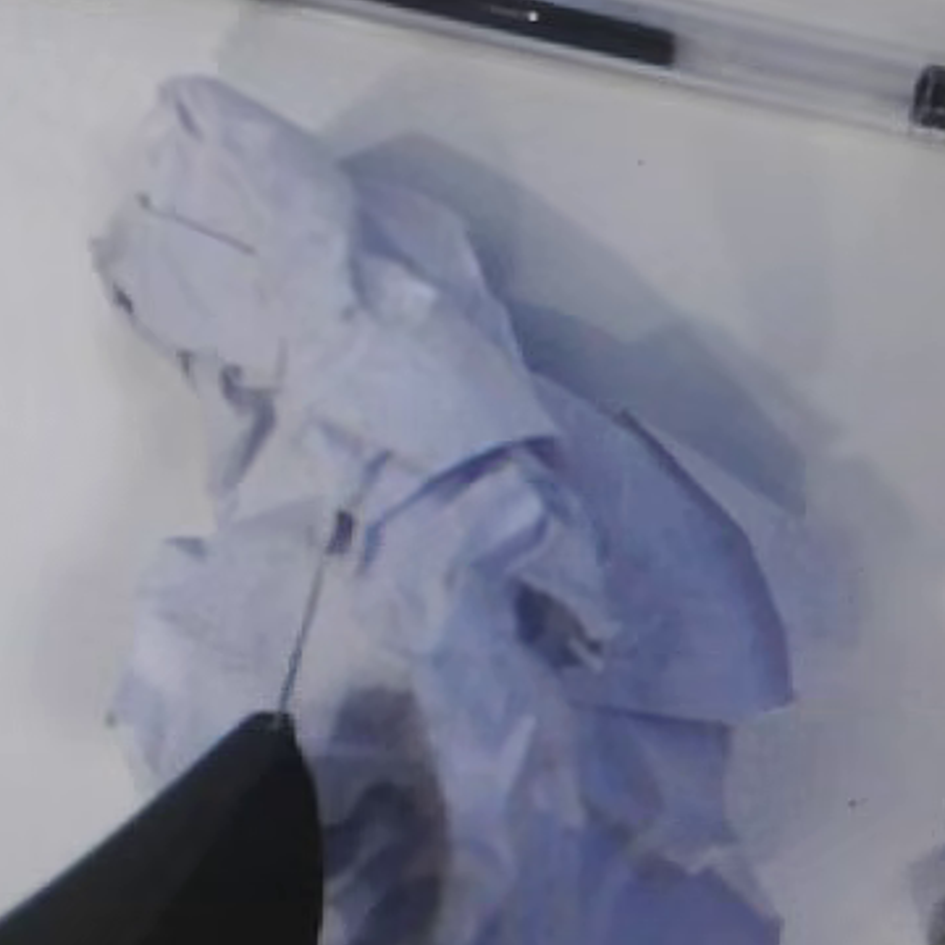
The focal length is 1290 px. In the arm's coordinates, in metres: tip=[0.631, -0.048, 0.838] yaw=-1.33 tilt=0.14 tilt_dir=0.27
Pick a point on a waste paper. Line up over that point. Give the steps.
Waste paper: pixel (471, 681)
Going straight down, the gripper lands at: (629, 708)
Error right in the image ≈ -0.013 m
Error up in the image ≈ 0.014 m
Image right, in the arm's axes = (cos(yaw), sin(yaw)) = (cos(-1.33), sin(-1.33)) = (0.238, -0.971)
Image up, in the arm's axes = (-sin(yaw), cos(yaw)) = (0.971, 0.238)
Move = error right × image right + error up × image up = -0.013 × (0.238, -0.971) + 0.014 × (0.971, 0.238) = (0.011, 0.016) m
Goal = tip + move = (0.631, -0.048) + (0.011, 0.016) = (0.642, -0.032) m
Length of the move = √(0.011² + 0.016²) = 0.019 m
Lined up before the move (within 0.02 m)? 0.019 < 0.02, so yes
